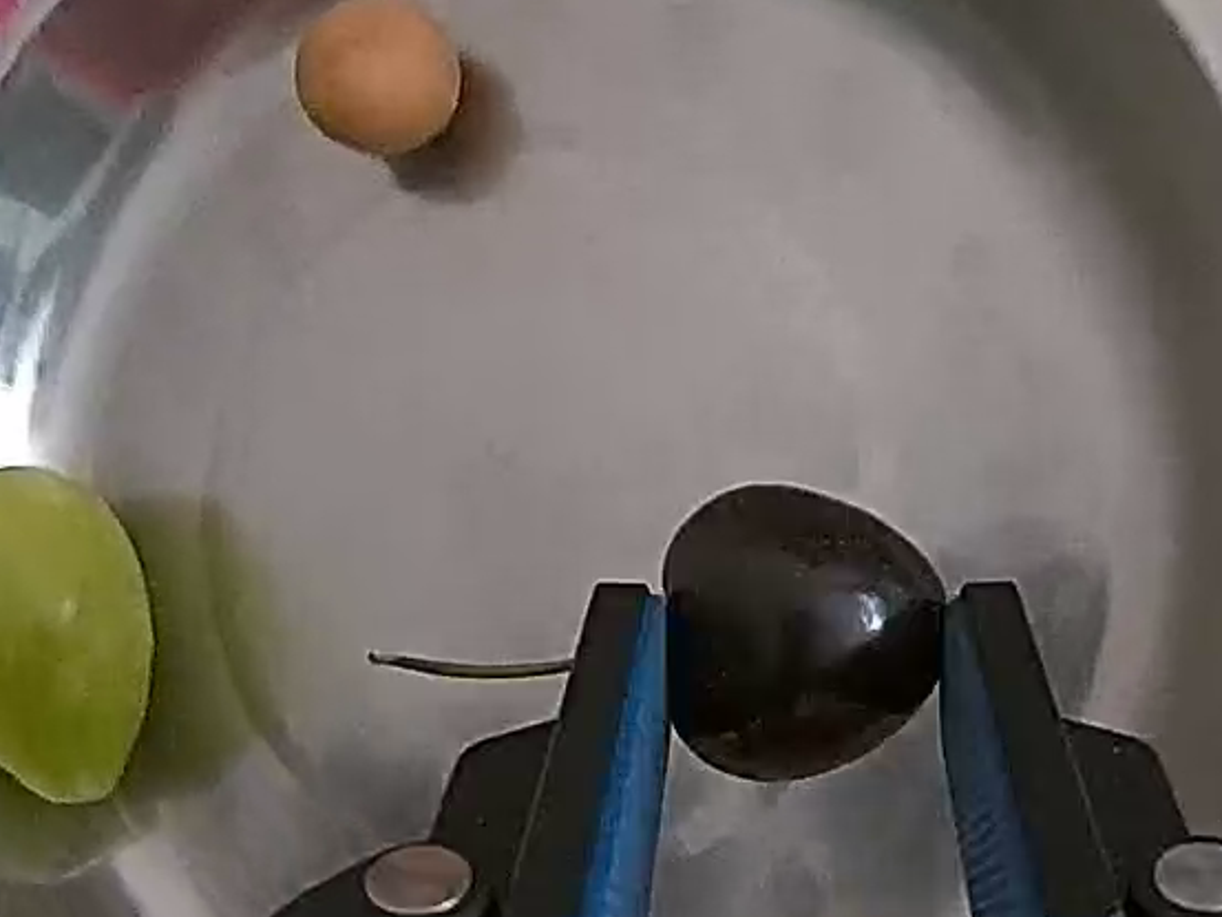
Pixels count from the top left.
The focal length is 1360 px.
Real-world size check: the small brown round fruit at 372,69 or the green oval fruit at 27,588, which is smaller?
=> the small brown round fruit
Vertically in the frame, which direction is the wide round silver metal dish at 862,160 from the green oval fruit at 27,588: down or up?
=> up
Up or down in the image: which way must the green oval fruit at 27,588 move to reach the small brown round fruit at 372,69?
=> up
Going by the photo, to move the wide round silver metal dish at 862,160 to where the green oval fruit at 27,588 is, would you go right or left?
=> left
